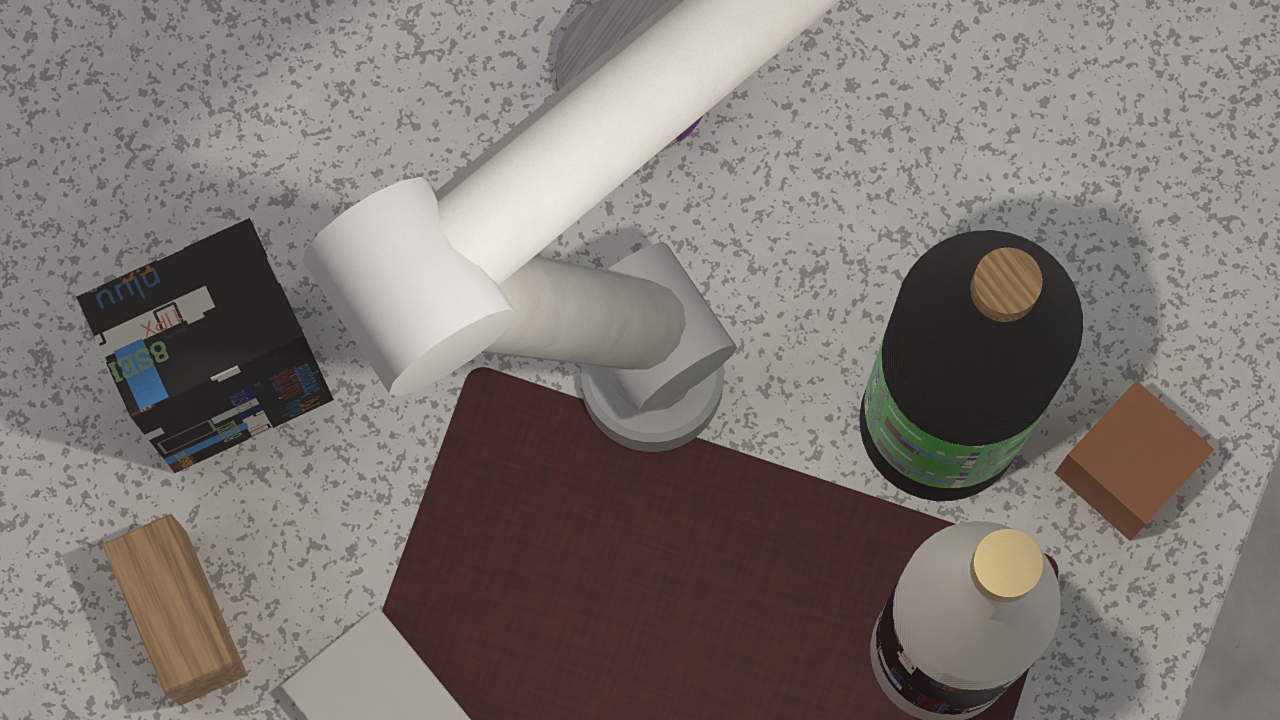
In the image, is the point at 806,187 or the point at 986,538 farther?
the point at 806,187

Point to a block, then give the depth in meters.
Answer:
(174,610), 1.603 meters

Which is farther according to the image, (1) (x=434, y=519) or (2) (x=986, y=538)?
(1) (x=434, y=519)

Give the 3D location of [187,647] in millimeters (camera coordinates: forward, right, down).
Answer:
(1599, -231, 147)

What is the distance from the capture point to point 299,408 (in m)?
1.667

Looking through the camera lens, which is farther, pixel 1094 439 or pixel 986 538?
pixel 1094 439

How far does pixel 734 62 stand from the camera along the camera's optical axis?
1.240m

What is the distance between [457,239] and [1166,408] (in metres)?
0.558

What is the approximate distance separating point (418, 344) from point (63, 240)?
0.577 metres

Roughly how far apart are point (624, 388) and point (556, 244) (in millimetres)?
120

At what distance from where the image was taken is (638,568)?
1.665 metres

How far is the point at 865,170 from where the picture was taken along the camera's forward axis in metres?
1.714

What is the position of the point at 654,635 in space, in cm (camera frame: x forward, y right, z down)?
(165.7, 0.8, 14.6)

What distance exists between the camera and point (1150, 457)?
5.330ft

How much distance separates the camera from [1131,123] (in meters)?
1.720

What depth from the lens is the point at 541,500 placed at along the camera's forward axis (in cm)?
167.3

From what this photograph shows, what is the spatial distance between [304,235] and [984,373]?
0.446 m

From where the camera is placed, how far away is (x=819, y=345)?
5.554ft
